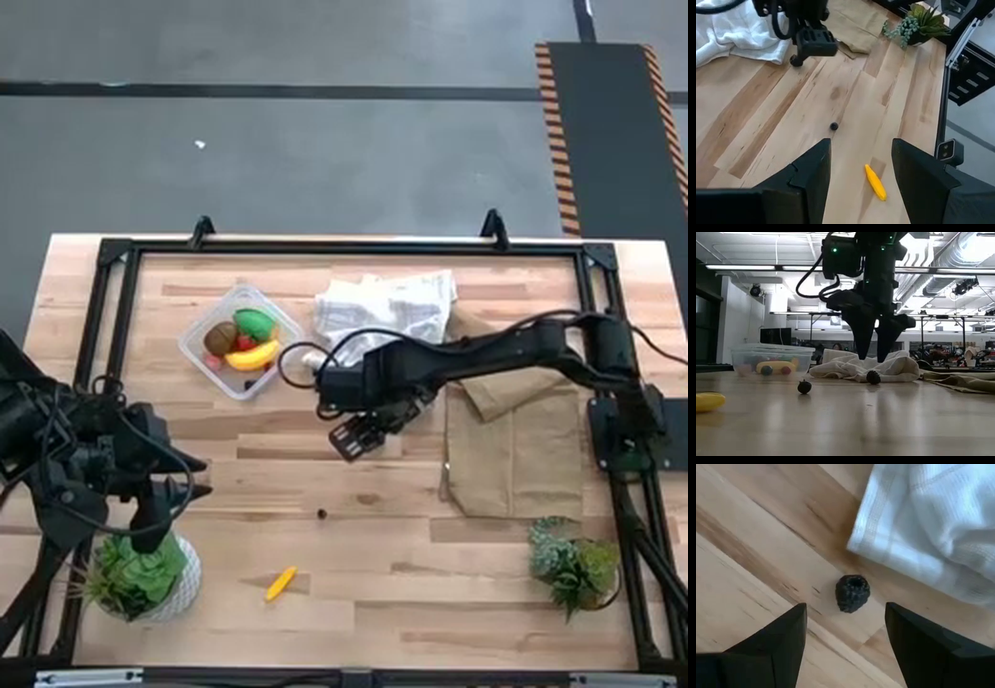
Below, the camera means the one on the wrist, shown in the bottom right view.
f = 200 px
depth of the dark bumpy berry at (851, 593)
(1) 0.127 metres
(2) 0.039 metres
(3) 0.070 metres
1
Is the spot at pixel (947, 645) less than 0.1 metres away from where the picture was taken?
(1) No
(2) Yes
2
